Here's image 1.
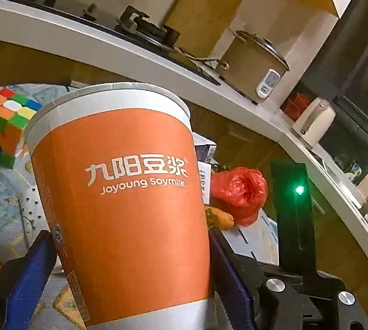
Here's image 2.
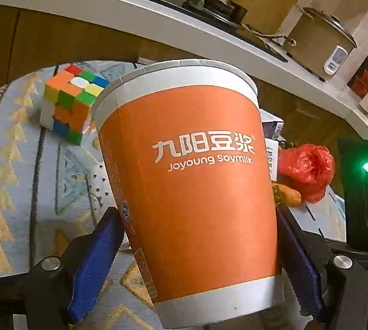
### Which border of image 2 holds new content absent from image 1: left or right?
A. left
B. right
A

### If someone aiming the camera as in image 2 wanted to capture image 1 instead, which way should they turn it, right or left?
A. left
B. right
B

